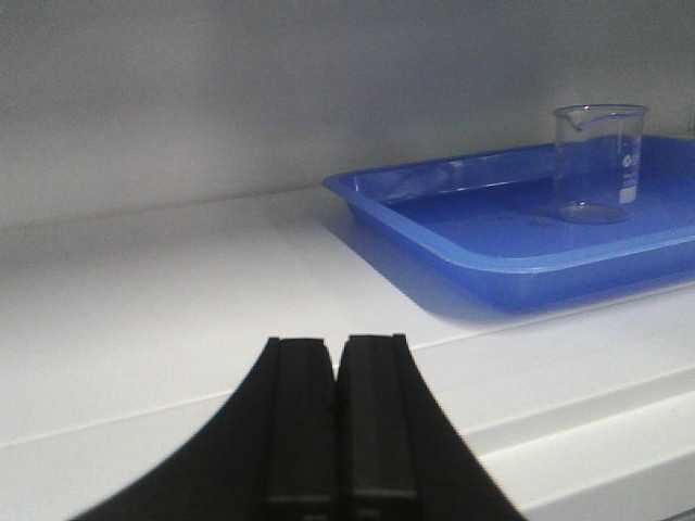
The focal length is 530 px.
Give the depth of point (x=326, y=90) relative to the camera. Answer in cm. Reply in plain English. The distance between the camera and point (x=326, y=90) comes out to 55.7 cm.
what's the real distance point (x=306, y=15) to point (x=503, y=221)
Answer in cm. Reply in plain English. Point (x=503, y=221) lies at a distance from point (x=306, y=15) of about 29.2 cm.
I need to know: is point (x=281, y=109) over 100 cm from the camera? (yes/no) No
